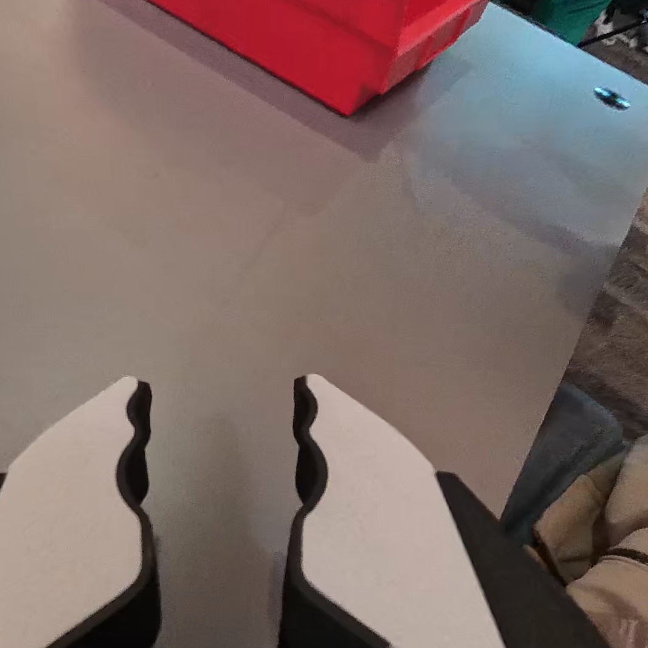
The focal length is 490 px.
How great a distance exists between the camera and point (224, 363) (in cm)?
22.5

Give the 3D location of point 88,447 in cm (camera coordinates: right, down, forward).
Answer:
(-4.8, 2.5, 8.8)

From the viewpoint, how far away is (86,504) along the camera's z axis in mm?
73

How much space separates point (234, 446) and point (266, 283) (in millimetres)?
99

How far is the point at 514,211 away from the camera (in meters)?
0.393

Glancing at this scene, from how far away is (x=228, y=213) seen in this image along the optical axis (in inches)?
11.55

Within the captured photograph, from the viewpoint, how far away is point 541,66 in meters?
0.578

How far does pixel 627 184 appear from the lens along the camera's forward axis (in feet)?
1.562

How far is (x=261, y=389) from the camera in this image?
0.223 meters

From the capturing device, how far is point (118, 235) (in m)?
0.253

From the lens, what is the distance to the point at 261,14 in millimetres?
383

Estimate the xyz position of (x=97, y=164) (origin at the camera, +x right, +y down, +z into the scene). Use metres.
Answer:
(-0.133, -0.089, 0.281)

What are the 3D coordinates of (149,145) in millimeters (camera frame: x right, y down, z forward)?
(-110, -106, 307)
